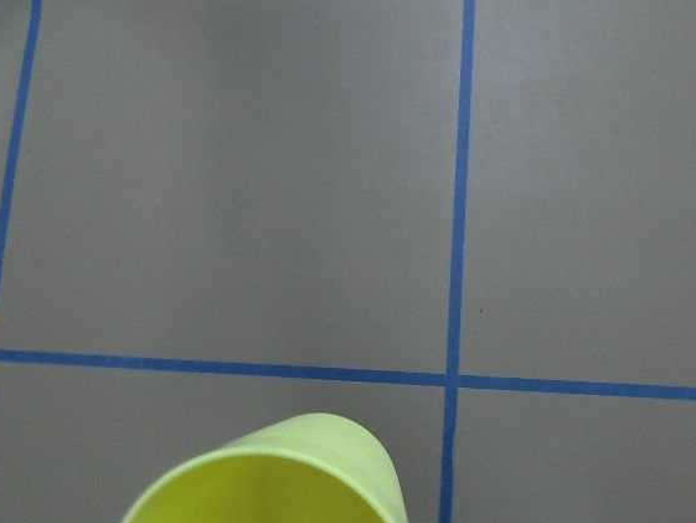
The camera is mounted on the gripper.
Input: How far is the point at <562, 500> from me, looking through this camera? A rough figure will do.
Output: 44cm
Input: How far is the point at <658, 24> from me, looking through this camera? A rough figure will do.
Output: 49cm
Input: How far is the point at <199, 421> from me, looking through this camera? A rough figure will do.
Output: 47cm
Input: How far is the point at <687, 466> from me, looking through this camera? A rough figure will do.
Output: 43cm
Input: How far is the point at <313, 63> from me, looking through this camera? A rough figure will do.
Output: 51cm
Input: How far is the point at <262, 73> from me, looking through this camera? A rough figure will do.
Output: 51cm
